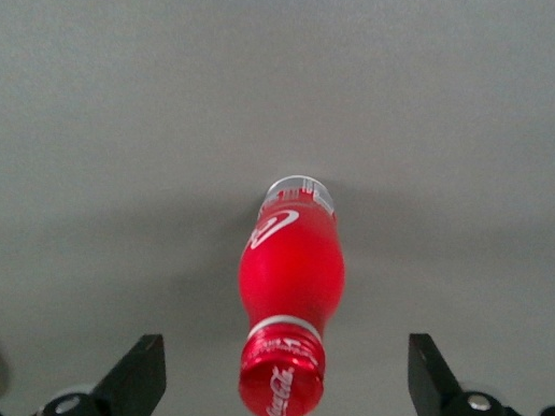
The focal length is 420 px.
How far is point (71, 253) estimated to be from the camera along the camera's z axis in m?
0.320

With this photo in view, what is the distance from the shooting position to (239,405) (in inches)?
13.92

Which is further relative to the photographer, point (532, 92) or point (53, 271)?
point (53, 271)

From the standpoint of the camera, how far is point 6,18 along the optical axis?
0.273 metres

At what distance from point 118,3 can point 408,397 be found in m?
0.366

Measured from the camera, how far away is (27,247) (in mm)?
320

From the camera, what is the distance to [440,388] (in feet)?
0.338

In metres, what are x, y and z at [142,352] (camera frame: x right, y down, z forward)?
(-0.041, 0.044, 0.129)

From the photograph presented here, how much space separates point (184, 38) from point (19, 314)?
0.814ft

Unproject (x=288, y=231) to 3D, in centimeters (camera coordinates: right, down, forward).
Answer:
(0.5, 1.0, 18.5)

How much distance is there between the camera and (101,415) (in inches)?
4.13

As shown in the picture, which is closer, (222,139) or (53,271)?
(222,139)

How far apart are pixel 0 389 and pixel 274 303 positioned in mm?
331

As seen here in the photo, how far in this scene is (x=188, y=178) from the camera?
29.8cm

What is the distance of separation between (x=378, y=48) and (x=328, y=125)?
59 mm

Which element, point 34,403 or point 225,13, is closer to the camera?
point 225,13

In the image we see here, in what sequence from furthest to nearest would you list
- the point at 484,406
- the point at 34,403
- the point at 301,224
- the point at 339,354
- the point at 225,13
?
the point at 34,403
the point at 339,354
the point at 225,13
the point at 301,224
the point at 484,406

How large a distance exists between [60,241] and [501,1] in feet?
1.140

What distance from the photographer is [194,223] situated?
1.007 feet

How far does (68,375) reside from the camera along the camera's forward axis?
0.353m

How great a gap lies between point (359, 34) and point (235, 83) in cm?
8.8

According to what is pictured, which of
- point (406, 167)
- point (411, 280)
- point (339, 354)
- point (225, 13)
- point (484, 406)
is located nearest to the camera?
point (484, 406)

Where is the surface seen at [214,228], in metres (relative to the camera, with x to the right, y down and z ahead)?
(-0.045, 0.015, 0.308)
